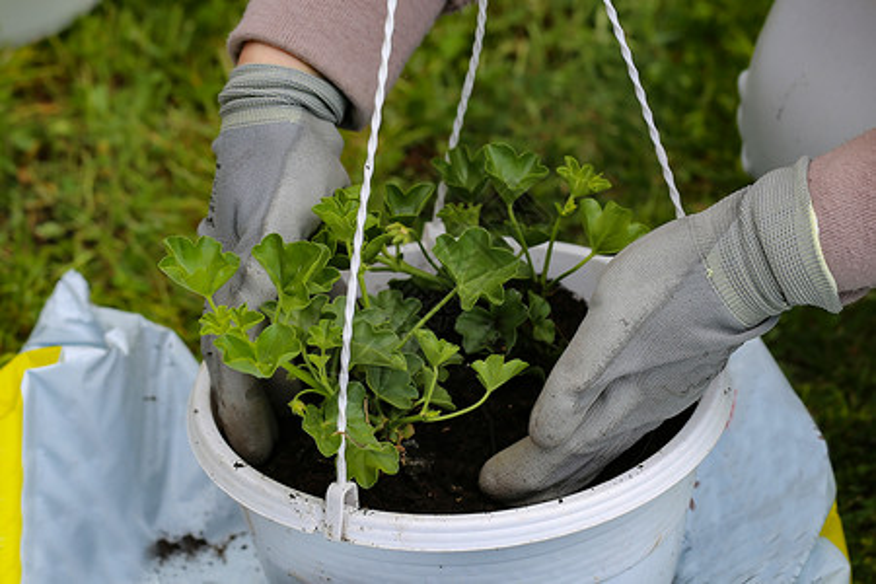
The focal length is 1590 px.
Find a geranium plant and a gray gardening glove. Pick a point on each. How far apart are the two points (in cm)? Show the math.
Geranium plant: pixel (398, 316), depth ~ 81.0 cm
Gray gardening glove: pixel (261, 205), depth ~ 82.6 cm
Difference across the image ~ 9.2 cm
Depth difference = 82.6 - 81.0 = 1.6 cm
Total distance = sqrt(difference across the image**2 + depth difference**2) = sqrt(9.2**2 + 1.6**2) = 9.3 cm
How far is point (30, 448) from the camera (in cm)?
96.3
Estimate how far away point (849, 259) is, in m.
0.730
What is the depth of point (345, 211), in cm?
78.7
